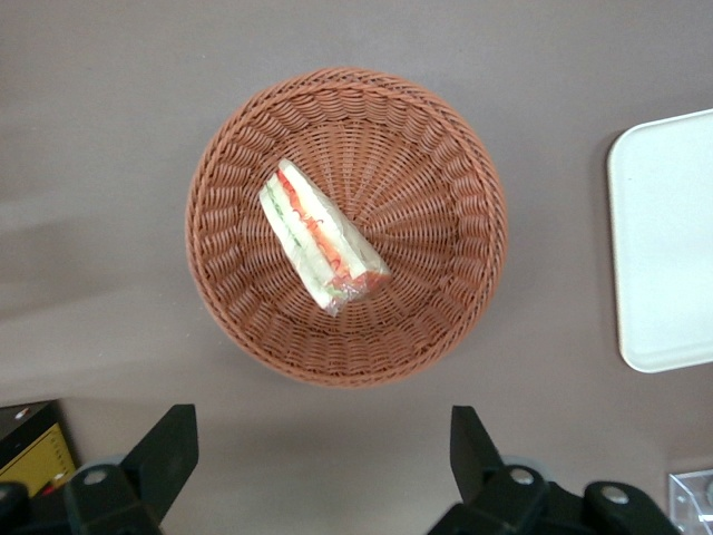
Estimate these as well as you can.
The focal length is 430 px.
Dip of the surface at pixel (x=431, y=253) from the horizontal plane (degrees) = 4
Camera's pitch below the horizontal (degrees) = 77
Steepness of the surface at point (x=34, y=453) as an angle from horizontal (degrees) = 89
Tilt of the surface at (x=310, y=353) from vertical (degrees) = 33
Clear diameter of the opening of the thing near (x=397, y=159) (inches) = 10.7
